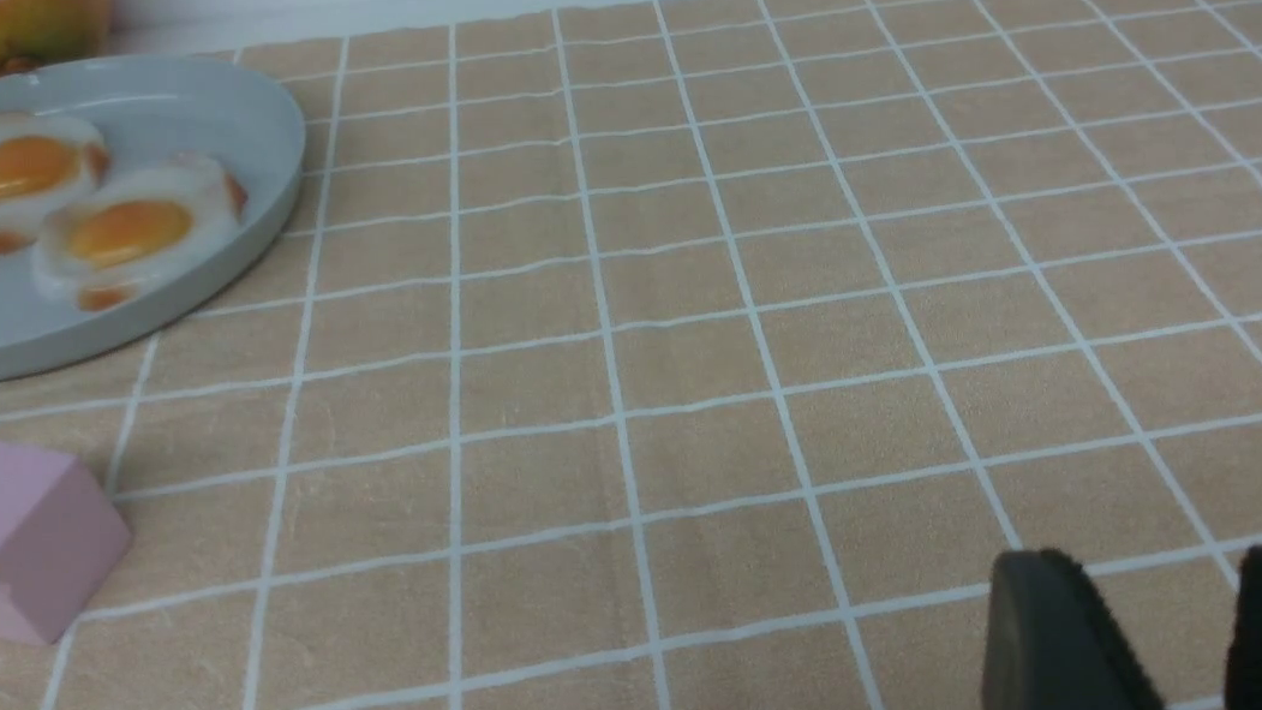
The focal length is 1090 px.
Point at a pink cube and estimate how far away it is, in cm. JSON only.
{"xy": [25, 525], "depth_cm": 26.0}
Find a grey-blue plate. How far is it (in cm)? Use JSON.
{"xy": [169, 105], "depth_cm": 45.9}
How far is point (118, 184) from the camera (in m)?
0.41
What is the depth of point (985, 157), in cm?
40.9
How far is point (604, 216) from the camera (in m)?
0.40
